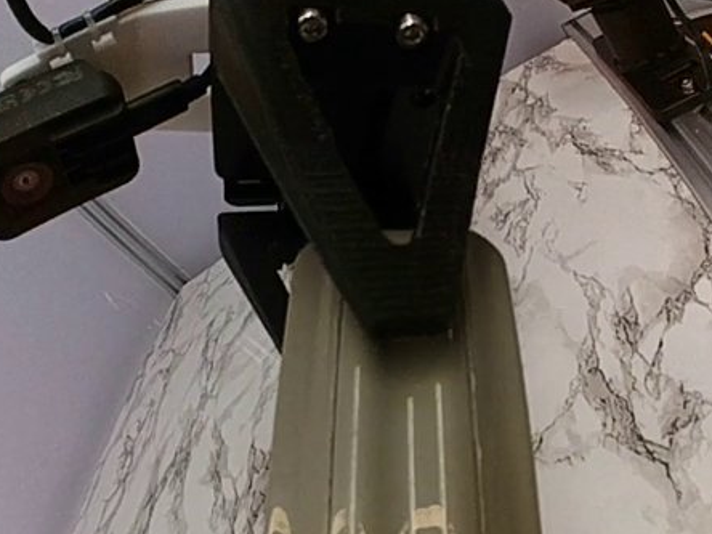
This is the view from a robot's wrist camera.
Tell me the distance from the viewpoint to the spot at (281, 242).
16.5 centimetres

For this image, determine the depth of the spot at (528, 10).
58.1 centimetres

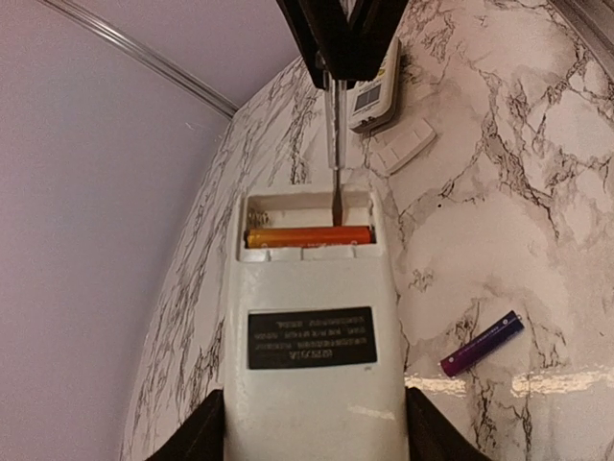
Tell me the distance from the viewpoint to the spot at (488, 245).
15.6 centimetres

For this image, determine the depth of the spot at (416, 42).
29.8 centimetres

